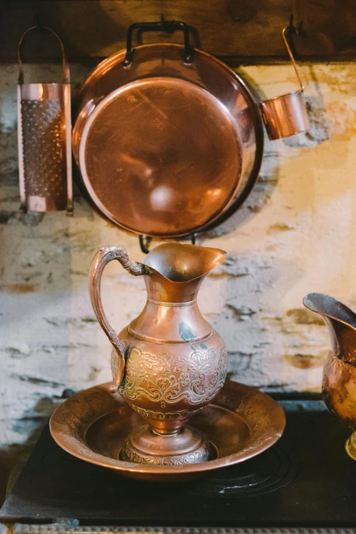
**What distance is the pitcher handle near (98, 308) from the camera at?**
about 3.9 ft

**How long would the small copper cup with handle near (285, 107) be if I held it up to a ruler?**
about 0.6 ft

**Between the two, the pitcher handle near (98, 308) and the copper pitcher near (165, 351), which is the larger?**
the copper pitcher

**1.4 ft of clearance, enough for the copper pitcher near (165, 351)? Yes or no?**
yes

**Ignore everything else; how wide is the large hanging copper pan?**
about 1.2 ft

